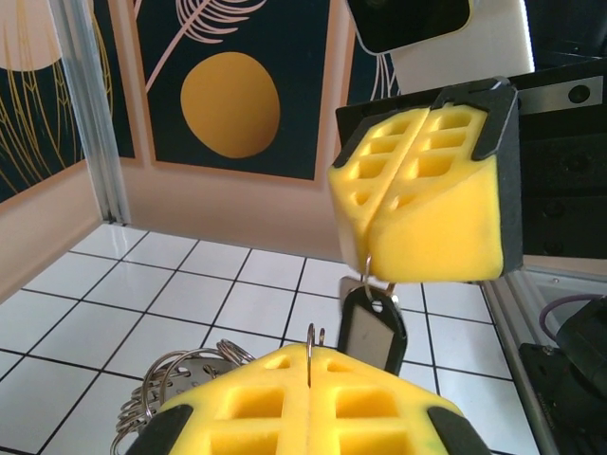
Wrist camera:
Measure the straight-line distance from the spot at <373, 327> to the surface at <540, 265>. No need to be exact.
72 centimeters

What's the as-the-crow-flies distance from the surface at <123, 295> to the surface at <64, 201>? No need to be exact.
24 centimeters

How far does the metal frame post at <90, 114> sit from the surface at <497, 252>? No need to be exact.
74 centimeters

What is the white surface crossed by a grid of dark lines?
A tiled surface

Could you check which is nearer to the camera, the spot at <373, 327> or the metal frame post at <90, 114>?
The spot at <373, 327>

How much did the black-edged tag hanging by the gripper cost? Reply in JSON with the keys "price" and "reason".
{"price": null, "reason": "The photo doesn't show what the tag cost, so I can't tell."}

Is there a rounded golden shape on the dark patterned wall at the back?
Yes, there is.

